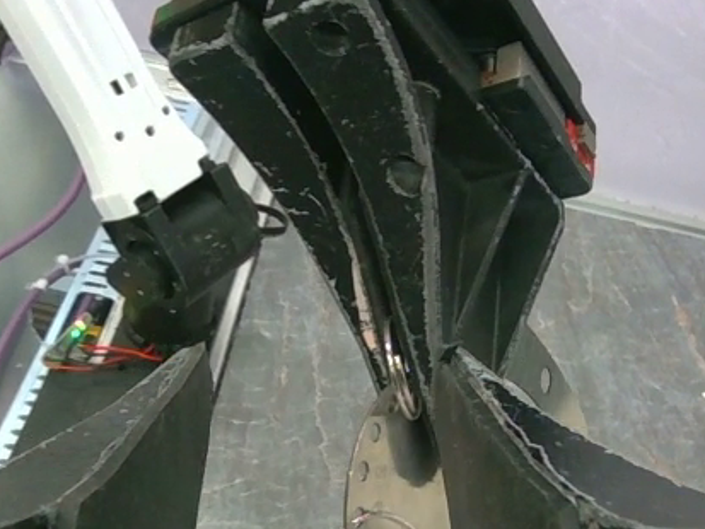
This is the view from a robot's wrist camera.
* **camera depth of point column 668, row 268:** 68cm
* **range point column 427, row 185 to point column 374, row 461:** 7cm
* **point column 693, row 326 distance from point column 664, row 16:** 27cm
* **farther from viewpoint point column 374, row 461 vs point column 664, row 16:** point column 664, row 16
